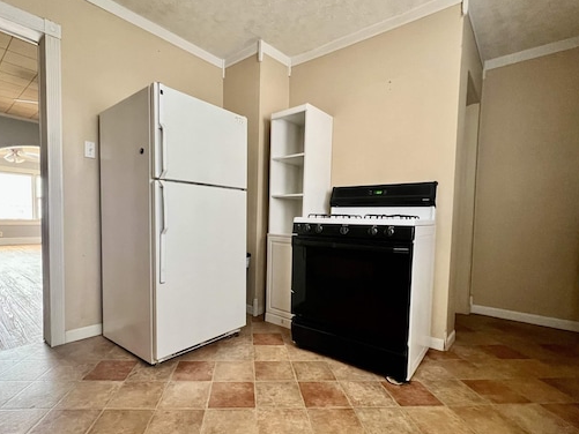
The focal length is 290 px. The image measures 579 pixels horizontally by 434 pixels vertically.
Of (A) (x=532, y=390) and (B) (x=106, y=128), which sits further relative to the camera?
(B) (x=106, y=128)

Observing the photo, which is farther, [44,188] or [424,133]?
[424,133]

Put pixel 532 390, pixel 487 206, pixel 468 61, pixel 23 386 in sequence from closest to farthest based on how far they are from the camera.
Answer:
1. pixel 23 386
2. pixel 532 390
3. pixel 468 61
4. pixel 487 206

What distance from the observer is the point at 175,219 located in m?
1.77

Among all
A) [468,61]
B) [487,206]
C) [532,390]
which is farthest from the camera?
[487,206]

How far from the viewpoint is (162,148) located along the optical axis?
5.55 feet

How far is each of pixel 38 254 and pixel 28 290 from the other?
438cm

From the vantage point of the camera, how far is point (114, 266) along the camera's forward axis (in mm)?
1989

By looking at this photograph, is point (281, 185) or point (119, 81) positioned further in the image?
point (281, 185)

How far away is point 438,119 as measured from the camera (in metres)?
2.34

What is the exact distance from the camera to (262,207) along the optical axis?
113 inches

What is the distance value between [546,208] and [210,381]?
3.27 metres

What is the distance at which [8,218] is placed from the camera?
836cm

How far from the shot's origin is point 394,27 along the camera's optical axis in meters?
2.55

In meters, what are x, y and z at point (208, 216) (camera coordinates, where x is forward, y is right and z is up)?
(1.99, -0.57, 0.00)

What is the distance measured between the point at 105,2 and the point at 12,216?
9799 millimetres

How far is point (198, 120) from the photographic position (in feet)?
6.31

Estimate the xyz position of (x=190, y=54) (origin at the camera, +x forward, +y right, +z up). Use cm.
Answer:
(285, -98, 155)

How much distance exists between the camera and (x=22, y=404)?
1289mm

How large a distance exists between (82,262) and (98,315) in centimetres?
45

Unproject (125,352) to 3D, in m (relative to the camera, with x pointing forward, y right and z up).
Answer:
(1.90, -1.15, -0.95)

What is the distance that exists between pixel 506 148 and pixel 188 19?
10.4 feet

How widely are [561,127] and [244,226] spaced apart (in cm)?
298
